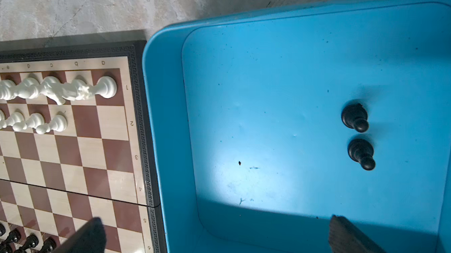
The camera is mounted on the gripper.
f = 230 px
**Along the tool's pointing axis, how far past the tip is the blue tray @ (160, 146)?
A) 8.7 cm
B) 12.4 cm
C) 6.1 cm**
C)

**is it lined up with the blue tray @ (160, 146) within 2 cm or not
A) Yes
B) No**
B)

